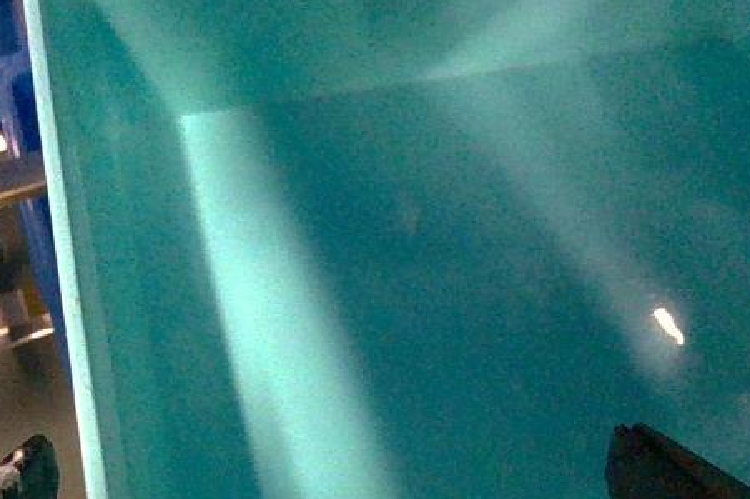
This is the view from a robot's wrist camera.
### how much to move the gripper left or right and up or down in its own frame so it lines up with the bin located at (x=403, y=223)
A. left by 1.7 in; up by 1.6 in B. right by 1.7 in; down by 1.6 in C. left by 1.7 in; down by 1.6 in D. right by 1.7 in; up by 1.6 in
B. right by 1.7 in; down by 1.6 in

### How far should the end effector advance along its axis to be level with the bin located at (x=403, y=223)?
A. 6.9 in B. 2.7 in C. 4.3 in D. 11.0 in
A. 6.9 in

